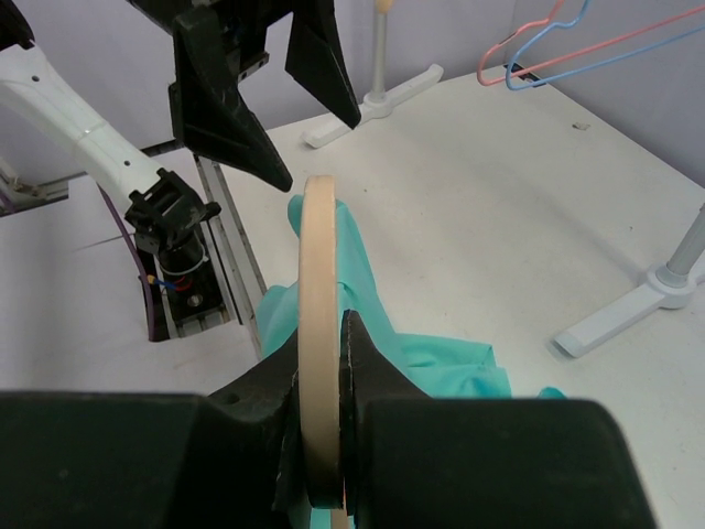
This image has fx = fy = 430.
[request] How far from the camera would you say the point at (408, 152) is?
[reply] 30.8 inches
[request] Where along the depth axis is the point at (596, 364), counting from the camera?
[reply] 20.0 inches
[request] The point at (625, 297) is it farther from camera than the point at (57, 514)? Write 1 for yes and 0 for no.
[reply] 1
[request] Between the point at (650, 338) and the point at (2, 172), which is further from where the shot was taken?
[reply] the point at (2, 172)
